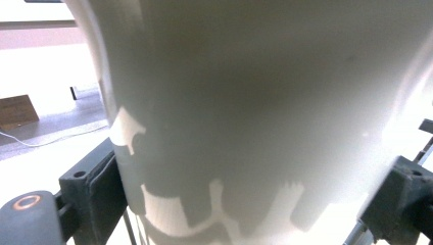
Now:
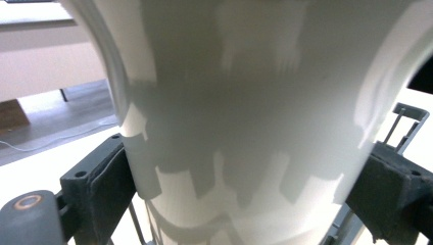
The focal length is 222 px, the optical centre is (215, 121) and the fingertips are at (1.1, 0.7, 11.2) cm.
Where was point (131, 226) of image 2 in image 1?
[124, 232]
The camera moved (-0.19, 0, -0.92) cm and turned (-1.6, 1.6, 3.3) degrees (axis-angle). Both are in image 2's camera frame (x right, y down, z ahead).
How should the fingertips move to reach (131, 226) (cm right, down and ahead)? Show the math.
Match in image 1: (124, 232)
Lens distortion: small
With the camera's turn undone = (124, 232) rotated by (1.6, -1.6, -3.3) degrees = (124, 231)
Parallax in x = 124 - 131 = -7 px, too small to triangulate
Depth ≈ 20.5 cm
Right of the camera = (x - centre x) × depth / focal length = (131 - 215) × 20.5 / 222 = -7.8 cm
Down from the camera = (y - centre y) × depth / focal length = (226 - 121) × 20.5 / 222 = 9.7 cm
Offset = (right, down, depth) - fingertips = (-7.8, 9.7, 20.5) - (1.1, 0.7, 11.2) = (-8.9, 9.0, 9.3) cm
Between the fingers? no
